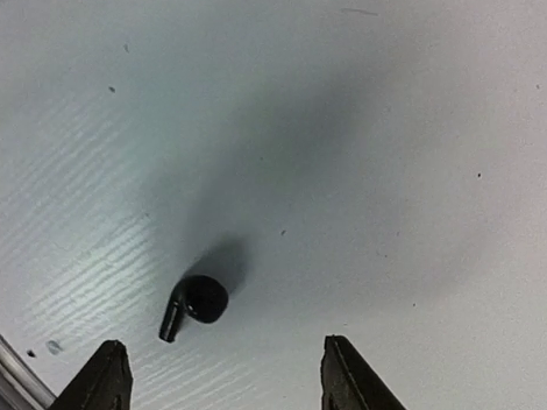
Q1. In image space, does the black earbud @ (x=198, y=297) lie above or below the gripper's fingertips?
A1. above

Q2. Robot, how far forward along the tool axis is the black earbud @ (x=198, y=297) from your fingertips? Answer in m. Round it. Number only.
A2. 0.03

